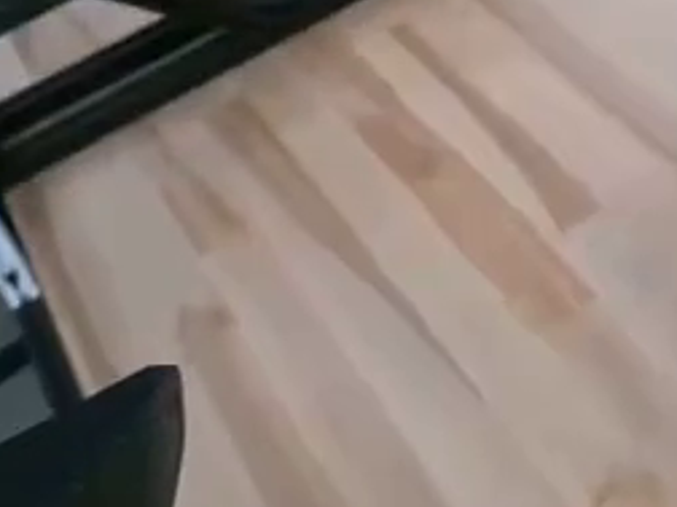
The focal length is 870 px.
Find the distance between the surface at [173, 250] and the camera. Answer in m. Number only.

0.577

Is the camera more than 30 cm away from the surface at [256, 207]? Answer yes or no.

yes

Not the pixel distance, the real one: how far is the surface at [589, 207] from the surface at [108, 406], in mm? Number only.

459

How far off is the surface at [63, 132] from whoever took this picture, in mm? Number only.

655

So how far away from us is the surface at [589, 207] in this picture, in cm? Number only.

51.5

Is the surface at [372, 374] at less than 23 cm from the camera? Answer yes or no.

no

